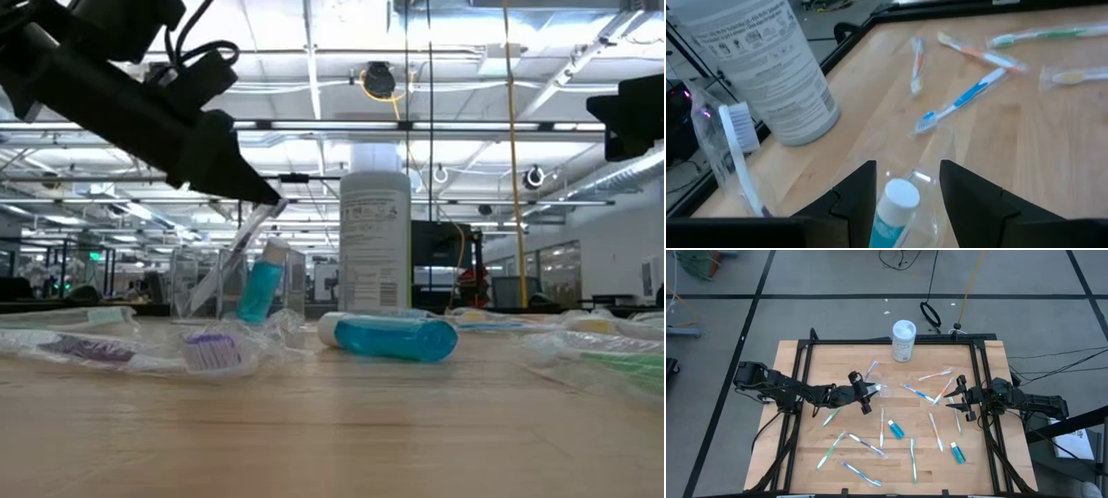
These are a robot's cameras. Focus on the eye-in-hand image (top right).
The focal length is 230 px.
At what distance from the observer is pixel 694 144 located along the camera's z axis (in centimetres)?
201.9

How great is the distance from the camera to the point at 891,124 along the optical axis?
1.063 feet

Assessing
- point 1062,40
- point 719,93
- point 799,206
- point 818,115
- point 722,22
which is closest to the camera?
point 722,22

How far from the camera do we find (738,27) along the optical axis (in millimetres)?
225

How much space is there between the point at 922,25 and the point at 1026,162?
0.411m

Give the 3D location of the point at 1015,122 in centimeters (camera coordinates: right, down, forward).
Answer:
(15.0, -0.2, 27.1)

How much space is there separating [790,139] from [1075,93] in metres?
0.369

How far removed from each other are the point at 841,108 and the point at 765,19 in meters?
0.173

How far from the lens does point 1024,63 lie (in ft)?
1.130

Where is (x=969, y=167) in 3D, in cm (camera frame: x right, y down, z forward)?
(8.6, 4.6, 24.4)

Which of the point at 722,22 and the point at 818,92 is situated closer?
the point at 722,22

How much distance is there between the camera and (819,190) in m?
0.272

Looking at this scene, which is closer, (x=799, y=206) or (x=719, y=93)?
(x=799, y=206)

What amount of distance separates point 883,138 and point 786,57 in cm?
15.0

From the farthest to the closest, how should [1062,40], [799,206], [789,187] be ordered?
[1062,40]
[789,187]
[799,206]

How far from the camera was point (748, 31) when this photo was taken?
0.755 feet

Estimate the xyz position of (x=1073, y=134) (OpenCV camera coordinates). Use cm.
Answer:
(19.4, 1.1, 24.1)

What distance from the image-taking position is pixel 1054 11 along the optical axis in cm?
43.4

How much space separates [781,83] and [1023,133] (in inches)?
11.07

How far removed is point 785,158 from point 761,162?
0.127ft

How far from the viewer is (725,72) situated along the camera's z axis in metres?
0.259

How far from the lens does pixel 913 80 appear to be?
14.81 inches

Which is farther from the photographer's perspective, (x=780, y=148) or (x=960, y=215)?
(x=780, y=148)
